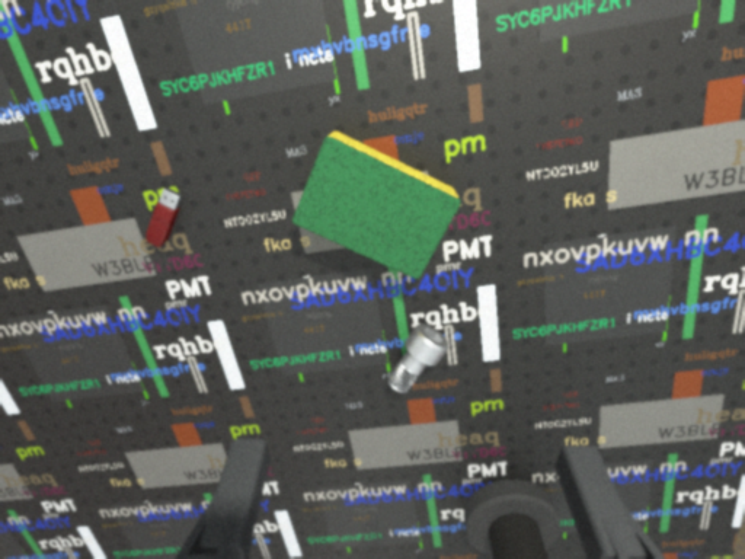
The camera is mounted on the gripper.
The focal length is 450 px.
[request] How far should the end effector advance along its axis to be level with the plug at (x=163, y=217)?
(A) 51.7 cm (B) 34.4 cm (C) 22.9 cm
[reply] C
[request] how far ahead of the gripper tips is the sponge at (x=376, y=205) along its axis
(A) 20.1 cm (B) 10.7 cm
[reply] A
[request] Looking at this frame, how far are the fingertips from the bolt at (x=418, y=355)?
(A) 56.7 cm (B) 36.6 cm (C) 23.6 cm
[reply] C
